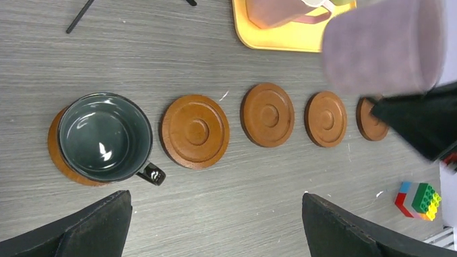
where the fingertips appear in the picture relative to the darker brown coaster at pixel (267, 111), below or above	Below.
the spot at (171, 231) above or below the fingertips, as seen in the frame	Below.
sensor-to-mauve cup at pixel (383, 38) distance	23.6 centimeters.
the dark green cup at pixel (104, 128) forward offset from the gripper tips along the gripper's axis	18.1 centimeters.
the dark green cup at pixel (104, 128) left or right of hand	Left.
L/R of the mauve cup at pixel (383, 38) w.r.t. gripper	Right.
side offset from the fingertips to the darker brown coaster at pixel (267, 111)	8.3 centimeters right.
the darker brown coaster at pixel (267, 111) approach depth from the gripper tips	30.3 centimeters.
